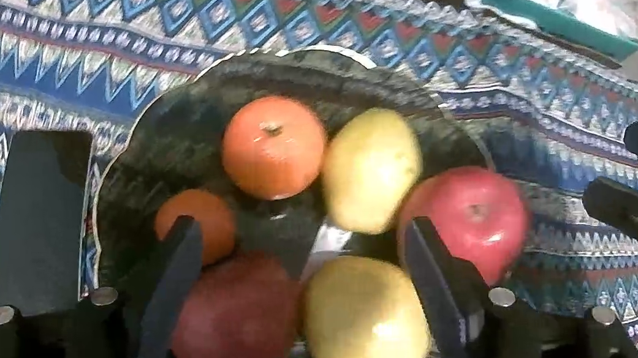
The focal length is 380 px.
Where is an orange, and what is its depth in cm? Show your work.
Location: (274, 143)
Edge pixels: (261, 198), (284, 97)
Apparent size = √((284 - 261)² + (198 - 97)²) = 104 px
Real size ≈ 6.3 cm
Depth = focal length × real size / apparent size = 380 × 6.3 / 104 = 23.0 cm
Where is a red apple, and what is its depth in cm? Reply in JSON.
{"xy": [236, 322], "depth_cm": 15.6}
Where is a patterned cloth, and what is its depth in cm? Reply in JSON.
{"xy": [29, 41], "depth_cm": 25.6}
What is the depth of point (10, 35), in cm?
25.1
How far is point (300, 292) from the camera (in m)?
0.186
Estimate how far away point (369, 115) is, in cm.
22.6
